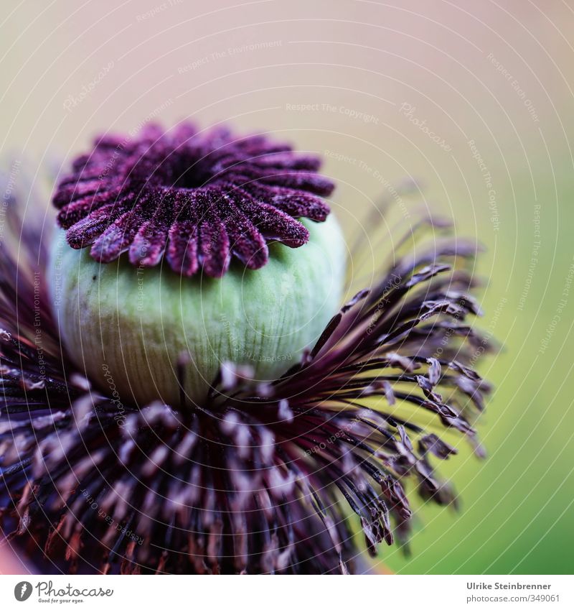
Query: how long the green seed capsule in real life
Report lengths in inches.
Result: 0.9 inches
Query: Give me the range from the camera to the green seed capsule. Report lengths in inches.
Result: 3.2 inches
